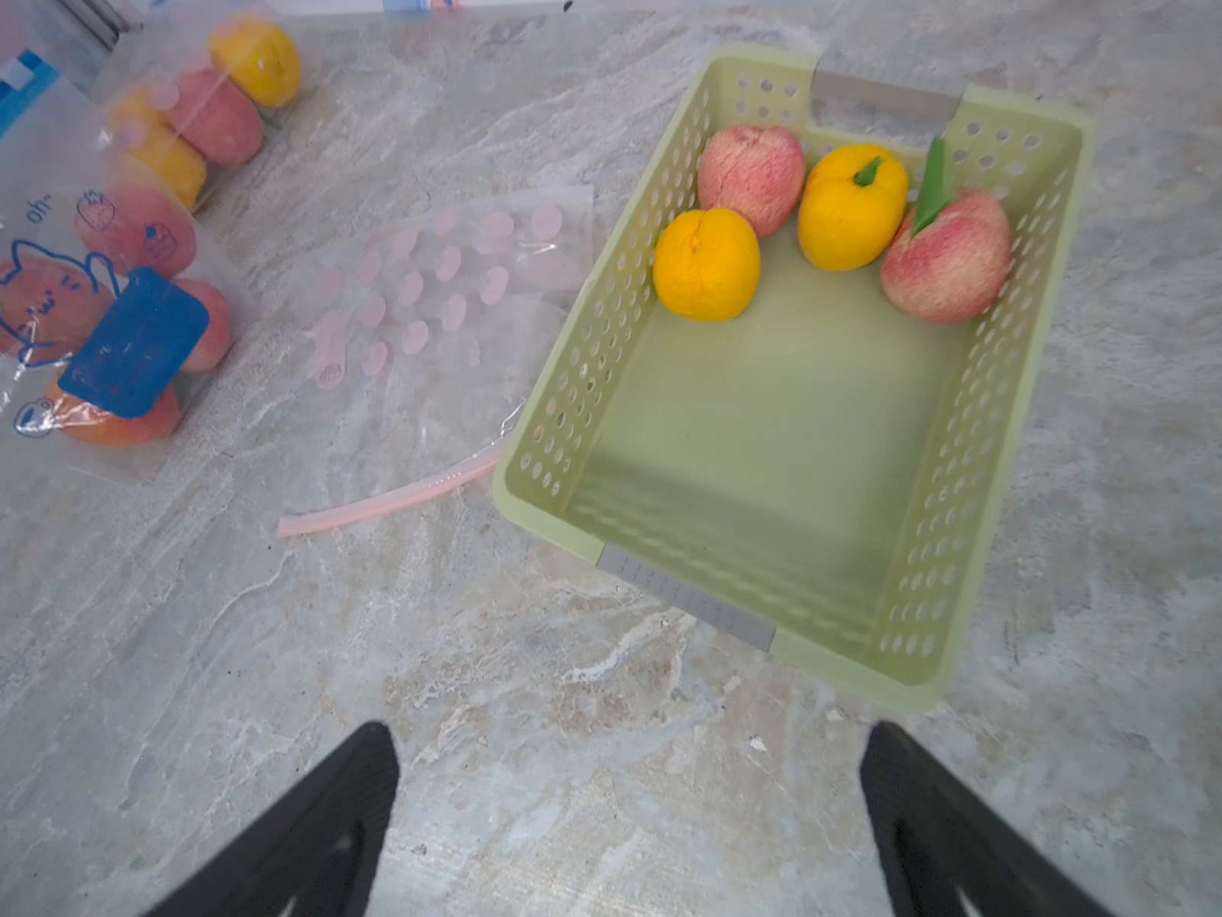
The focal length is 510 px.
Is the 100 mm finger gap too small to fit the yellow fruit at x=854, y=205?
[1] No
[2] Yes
1
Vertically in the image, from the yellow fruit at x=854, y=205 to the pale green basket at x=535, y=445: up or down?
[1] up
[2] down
2
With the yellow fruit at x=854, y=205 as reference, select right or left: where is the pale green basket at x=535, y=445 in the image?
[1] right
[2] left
2
